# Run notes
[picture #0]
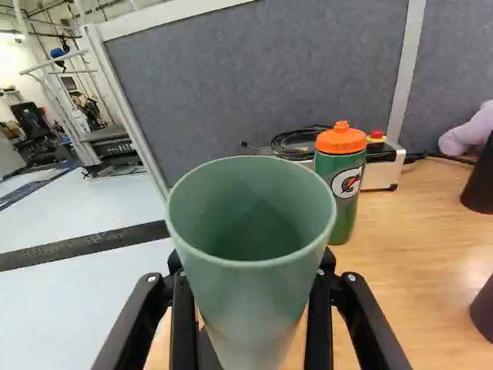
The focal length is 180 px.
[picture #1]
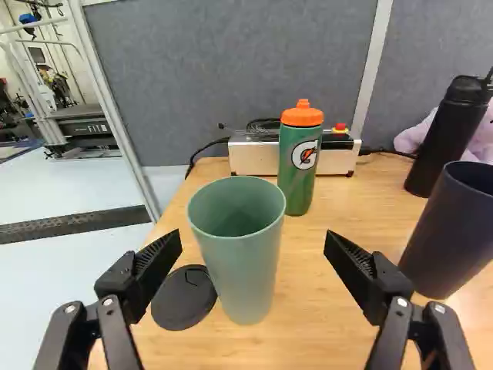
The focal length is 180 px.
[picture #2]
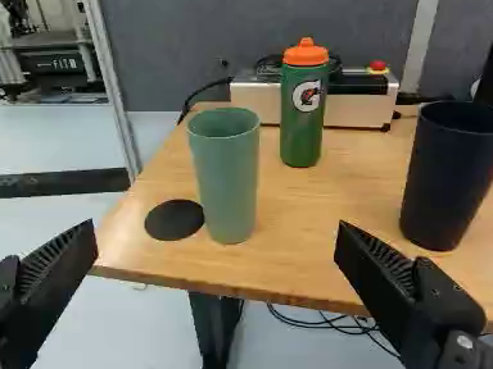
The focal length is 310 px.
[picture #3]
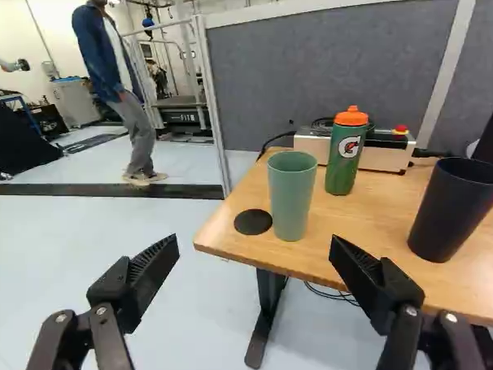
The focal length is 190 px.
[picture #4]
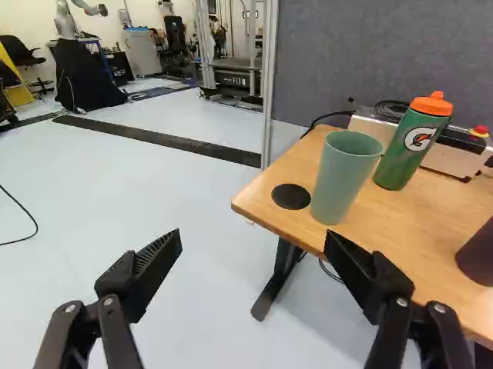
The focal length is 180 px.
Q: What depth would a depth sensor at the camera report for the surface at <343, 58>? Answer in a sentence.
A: That's 66.1 cm.
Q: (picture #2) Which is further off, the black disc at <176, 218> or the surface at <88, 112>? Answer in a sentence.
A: The surface at <88, 112> is farther.
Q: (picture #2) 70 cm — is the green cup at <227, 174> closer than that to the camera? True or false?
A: true
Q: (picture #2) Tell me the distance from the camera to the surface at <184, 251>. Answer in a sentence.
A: It's 40.8 cm away.
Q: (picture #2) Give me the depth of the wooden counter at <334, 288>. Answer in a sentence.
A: The wooden counter at <334, 288> sits about 36.5 cm away.
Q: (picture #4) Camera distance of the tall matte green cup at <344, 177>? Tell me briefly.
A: 28.7 cm.
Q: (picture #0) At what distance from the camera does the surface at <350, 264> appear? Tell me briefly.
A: Maybe 30.9 cm.
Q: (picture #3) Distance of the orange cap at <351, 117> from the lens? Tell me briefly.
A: Looks like 42.1 cm.
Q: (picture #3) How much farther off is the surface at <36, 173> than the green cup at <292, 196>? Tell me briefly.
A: 236.6 cm more distance.
